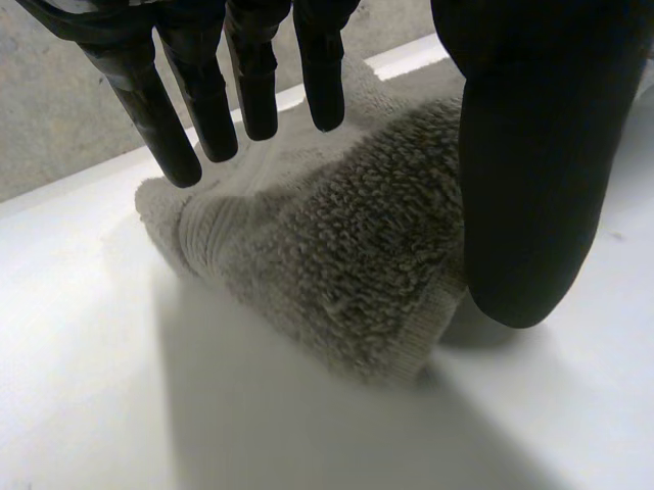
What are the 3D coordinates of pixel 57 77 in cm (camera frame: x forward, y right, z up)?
(52.6, -35.8, 22.7)

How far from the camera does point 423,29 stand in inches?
28.43

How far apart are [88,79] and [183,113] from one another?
0.127m

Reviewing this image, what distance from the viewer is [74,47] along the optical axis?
523 mm

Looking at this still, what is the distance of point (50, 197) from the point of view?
51.8 centimetres

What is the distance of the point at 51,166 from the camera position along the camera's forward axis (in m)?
0.557

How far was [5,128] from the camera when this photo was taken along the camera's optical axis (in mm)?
522

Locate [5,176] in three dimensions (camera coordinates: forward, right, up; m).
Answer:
(0.540, -0.438, 0.098)

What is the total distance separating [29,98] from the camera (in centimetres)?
52.1

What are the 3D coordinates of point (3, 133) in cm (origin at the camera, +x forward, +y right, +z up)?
(52.3, -42.6, 15.2)

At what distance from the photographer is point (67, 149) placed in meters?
0.559

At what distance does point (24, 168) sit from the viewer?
545 mm

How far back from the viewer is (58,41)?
51.4 centimetres
